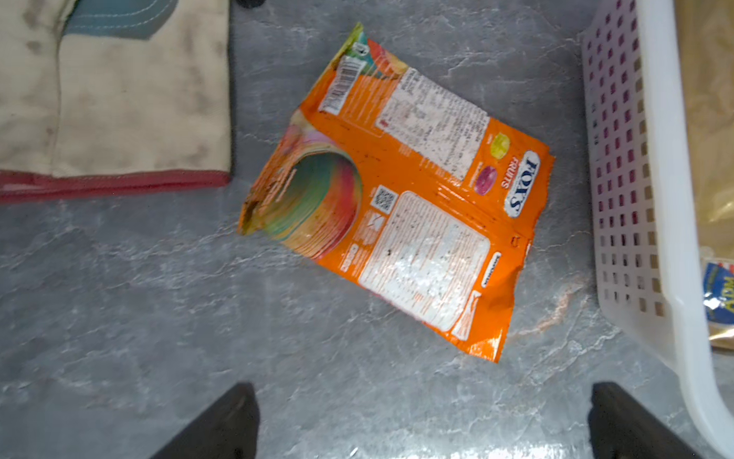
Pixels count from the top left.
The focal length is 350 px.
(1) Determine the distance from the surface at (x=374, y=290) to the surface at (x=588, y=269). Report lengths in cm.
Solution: Roughly 15.0 cm
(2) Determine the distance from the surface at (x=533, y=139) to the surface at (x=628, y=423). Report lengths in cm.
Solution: Roughly 17.9 cm
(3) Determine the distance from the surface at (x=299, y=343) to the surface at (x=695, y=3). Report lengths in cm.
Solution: Roughly 25.4 cm
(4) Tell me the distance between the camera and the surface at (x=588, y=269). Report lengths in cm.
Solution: Roughly 22.8 cm
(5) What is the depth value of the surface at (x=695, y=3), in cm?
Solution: Roughly 12.7 cm
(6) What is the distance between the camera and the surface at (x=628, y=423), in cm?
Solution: Roughly 7.3 cm
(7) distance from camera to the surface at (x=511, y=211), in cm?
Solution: Roughly 21.0 cm
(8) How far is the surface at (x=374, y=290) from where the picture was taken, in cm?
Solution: Roughly 20.7 cm
